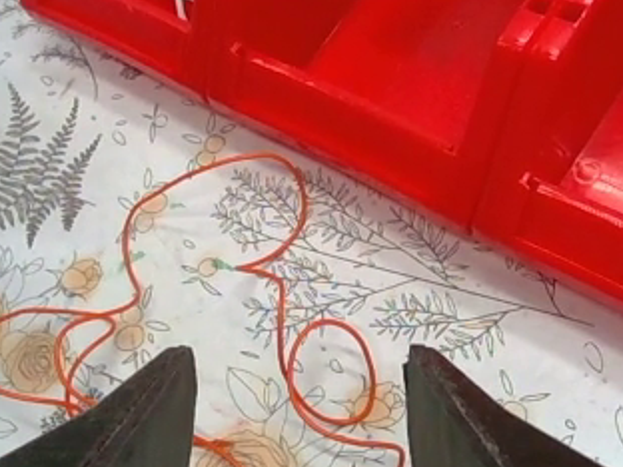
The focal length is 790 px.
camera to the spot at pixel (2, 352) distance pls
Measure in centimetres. 32.7 cm
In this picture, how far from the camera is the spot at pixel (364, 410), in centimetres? 27.6 cm
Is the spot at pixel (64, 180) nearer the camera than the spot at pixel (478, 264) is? no
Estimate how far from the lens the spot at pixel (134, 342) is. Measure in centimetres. 31.3 cm
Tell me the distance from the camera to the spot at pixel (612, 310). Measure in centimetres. 27.0 cm
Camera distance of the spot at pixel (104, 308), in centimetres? 32.3 cm
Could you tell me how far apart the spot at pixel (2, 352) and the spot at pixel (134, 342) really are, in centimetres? 6.1 cm
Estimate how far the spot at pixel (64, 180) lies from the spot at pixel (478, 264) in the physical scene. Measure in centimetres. 19.0 cm
